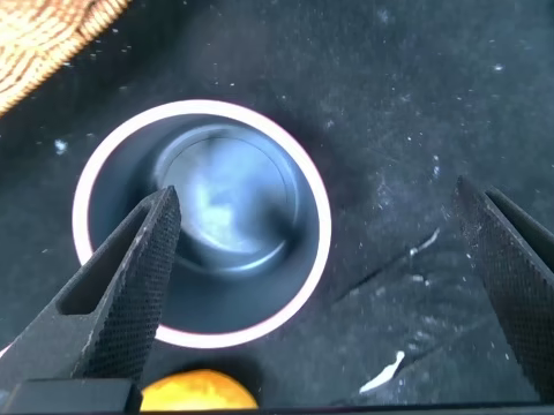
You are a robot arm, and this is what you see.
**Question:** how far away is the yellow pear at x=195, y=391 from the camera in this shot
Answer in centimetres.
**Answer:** Estimated at 17.3 cm.

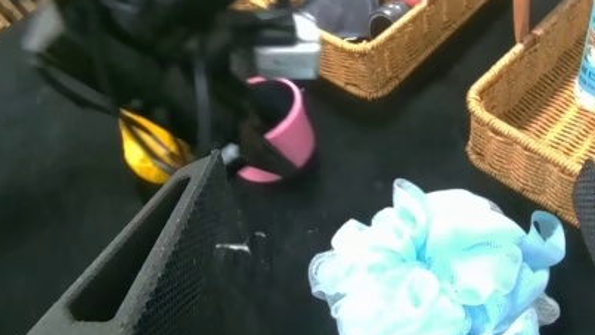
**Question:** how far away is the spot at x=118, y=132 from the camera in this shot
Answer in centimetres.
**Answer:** Estimated at 57.0 cm.

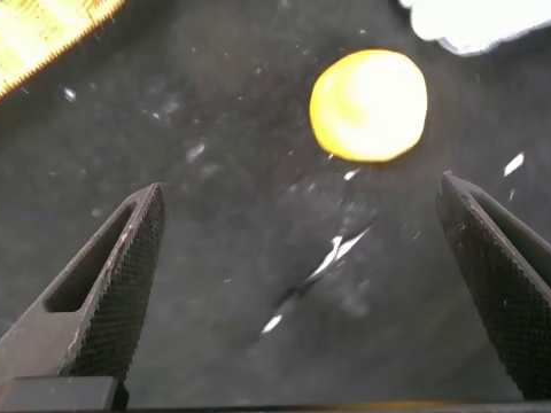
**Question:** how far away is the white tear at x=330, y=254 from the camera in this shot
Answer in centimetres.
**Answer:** Estimated at 25.5 cm.

